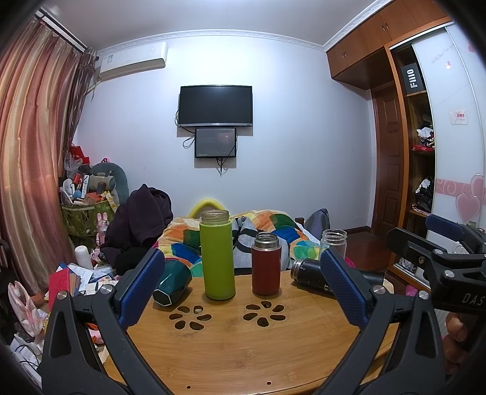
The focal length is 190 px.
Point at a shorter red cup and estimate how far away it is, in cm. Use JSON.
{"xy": [266, 264], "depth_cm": 34.5}
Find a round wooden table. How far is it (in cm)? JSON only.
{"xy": [243, 349], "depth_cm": 20.7}
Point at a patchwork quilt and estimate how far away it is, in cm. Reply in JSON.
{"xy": [276, 221], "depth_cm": 107.3}
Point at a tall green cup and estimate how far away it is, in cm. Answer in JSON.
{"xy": [217, 258], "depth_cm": 33.6}
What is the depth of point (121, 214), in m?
0.898
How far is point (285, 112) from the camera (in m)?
1.866
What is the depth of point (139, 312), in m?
0.070
